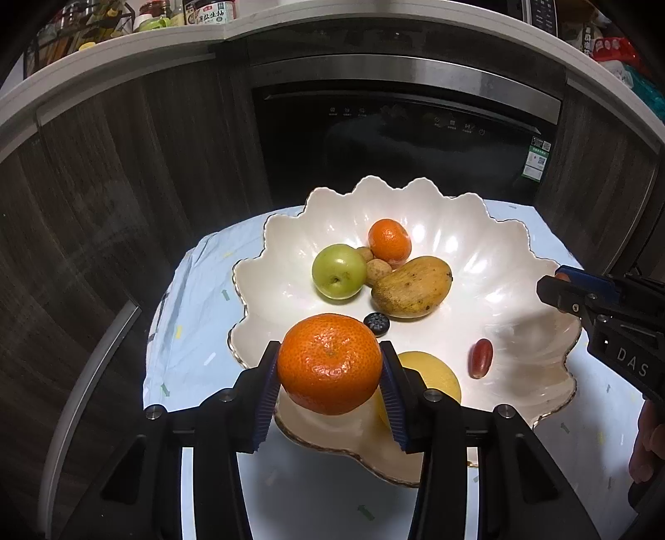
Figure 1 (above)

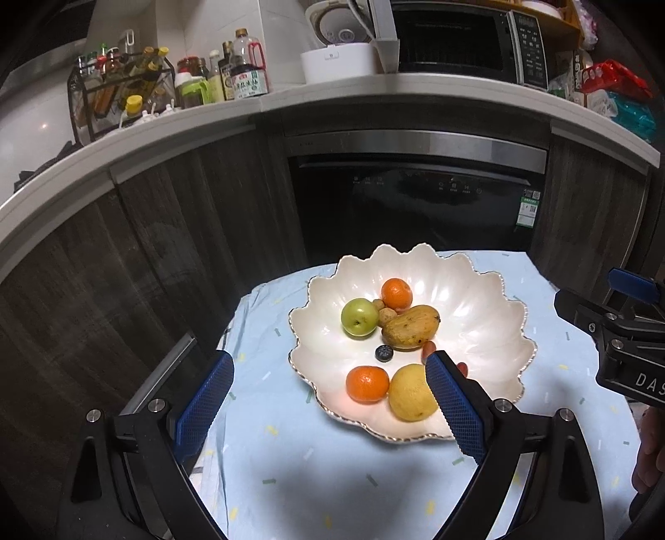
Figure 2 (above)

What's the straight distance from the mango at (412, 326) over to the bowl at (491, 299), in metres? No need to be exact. Between the mango at (412, 326) and the bowl at (491, 299), the distance is 0.12 m.
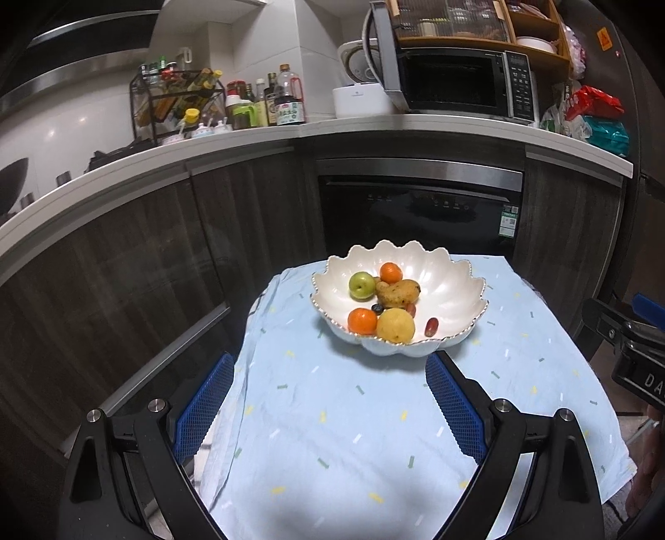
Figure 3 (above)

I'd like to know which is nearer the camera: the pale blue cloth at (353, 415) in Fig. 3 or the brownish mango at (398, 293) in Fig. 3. From the camera's viewpoint, the closer of the pale blue cloth at (353, 415) in Fig. 3 and the brownish mango at (398, 293) in Fig. 3 is the pale blue cloth.
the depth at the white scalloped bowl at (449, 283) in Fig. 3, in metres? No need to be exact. Seen from the camera, the white scalloped bowl at (449, 283) in Fig. 3 lies at a depth of 0.44 m.
